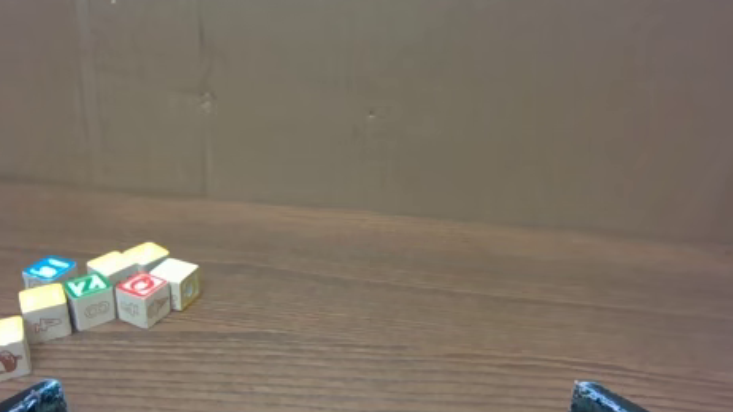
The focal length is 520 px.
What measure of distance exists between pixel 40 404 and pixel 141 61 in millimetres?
563

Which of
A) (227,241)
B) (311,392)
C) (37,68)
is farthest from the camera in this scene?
(37,68)

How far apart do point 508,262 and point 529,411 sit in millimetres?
216

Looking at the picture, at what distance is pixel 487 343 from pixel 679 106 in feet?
1.189

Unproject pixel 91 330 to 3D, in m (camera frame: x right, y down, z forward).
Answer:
(-0.213, 0.097, 0.376)

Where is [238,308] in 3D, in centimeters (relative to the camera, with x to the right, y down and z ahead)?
(-10.8, 8.7, 42.5)

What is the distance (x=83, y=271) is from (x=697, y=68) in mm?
640

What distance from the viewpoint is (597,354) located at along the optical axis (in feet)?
1.396

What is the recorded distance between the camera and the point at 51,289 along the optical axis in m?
0.367

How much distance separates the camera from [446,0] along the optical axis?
544 millimetres

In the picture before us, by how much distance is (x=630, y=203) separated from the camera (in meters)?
0.632

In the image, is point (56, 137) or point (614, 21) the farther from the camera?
point (56, 137)

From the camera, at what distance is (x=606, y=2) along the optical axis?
1.794 ft

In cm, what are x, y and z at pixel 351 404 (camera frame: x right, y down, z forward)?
(-1.1, 13.3, 34.1)

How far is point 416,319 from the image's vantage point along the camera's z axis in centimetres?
44.0

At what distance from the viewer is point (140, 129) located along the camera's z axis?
59.8cm

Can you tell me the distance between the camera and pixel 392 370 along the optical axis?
0.378 m

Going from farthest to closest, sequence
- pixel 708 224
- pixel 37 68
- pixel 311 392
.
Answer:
pixel 708 224
pixel 37 68
pixel 311 392

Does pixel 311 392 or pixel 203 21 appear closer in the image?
pixel 311 392

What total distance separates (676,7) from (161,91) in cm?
55.1

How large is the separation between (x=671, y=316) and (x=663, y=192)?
0.619 feet

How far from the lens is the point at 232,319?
41.0 centimetres

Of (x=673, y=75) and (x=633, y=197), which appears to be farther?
(x=633, y=197)
